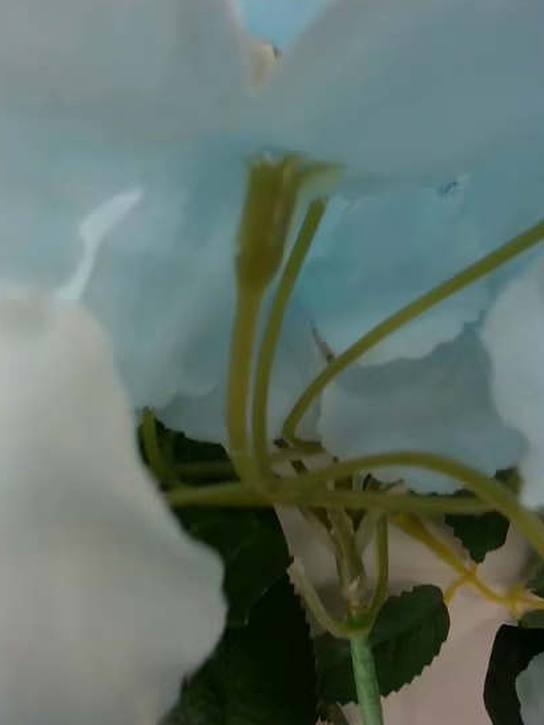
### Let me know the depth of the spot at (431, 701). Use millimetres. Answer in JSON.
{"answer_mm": 147}

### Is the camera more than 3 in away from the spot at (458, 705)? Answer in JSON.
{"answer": true}

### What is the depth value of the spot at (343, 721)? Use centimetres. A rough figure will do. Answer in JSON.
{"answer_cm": 14}

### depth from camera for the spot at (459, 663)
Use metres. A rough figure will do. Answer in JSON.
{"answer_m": 0.15}

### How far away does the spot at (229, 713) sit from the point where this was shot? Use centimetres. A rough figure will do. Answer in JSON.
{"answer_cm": 11}

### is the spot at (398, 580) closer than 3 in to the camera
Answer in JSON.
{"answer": false}

